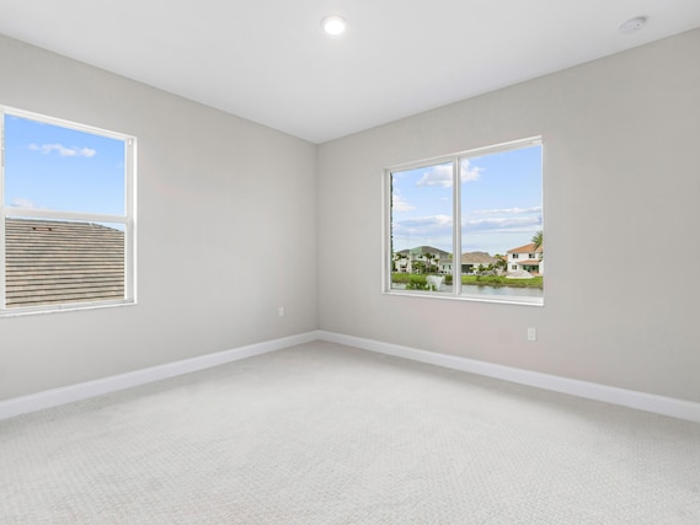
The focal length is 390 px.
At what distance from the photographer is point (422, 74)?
3.31 metres

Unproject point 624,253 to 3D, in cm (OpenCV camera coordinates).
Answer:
(208, -7, 290)

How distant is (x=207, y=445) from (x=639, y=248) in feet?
10.8

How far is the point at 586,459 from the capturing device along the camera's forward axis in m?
2.17

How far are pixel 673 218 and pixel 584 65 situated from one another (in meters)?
1.38

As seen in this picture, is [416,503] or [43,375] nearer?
[416,503]

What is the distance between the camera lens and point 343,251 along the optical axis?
4981mm

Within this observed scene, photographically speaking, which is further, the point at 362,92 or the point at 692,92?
the point at 362,92

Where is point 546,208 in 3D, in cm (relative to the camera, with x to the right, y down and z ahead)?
(169, -46, 330)

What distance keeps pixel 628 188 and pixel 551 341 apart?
4.39 ft

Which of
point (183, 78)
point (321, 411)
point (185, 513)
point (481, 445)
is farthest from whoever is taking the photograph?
point (183, 78)

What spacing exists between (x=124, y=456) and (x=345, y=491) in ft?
4.30

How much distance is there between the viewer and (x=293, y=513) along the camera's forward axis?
1.79 metres

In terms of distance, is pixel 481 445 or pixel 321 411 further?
pixel 321 411

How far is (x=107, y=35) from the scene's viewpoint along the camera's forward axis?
2813 millimetres

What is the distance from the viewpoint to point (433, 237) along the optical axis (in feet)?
14.2

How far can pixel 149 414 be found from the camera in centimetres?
285

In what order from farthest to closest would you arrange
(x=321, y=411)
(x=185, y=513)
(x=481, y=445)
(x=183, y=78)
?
(x=183, y=78) > (x=321, y=411) > (x=481, y=445) > (x=185, y=513)

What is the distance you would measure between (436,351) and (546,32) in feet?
9.61

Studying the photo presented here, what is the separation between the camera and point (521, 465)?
2133mm

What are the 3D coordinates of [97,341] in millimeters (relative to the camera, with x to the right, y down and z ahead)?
(-2074, 649, 3276)

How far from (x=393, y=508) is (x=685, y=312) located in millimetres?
2442

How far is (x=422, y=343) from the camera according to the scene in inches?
165
